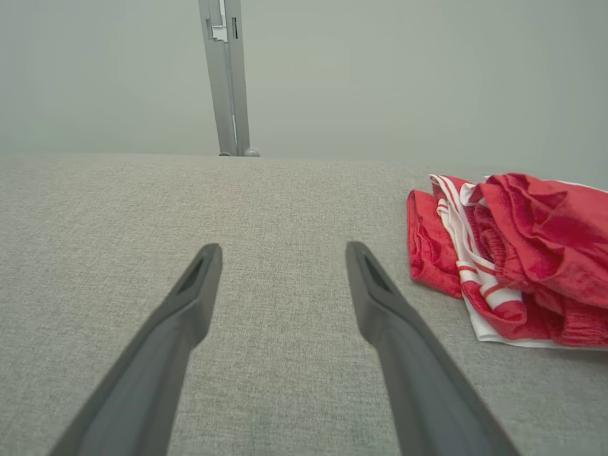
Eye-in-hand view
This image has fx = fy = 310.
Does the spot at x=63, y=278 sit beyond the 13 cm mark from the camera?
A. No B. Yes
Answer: B
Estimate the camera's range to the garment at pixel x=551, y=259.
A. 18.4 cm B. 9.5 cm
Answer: A
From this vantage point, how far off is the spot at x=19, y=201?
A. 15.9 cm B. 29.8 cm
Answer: B
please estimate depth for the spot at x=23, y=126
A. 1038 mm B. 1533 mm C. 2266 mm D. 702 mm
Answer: D
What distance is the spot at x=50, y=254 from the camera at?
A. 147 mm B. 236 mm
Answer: B
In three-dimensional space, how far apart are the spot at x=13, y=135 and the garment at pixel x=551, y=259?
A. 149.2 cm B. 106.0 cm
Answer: B
